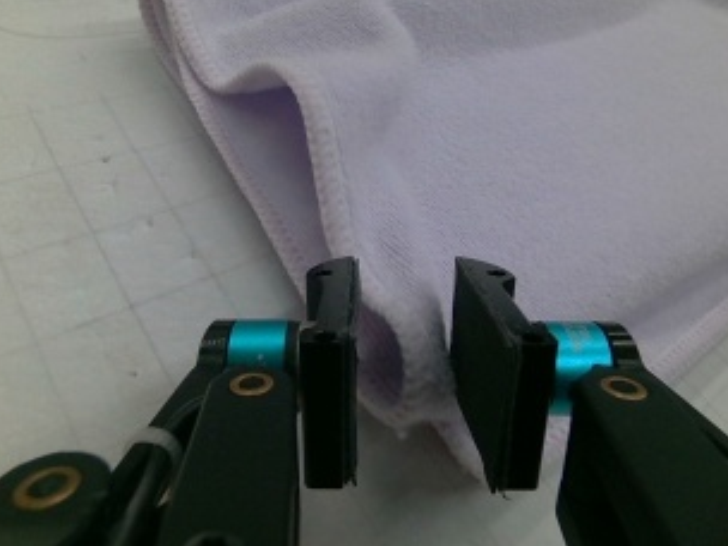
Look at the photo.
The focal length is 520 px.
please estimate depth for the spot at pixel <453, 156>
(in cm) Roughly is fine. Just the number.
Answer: 16
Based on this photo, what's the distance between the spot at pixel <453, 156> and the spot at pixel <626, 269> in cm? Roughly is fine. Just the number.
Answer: 6
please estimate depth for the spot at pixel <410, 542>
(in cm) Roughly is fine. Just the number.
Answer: 10
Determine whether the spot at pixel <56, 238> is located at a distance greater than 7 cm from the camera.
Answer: yes
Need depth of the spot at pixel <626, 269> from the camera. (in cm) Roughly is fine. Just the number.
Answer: 15
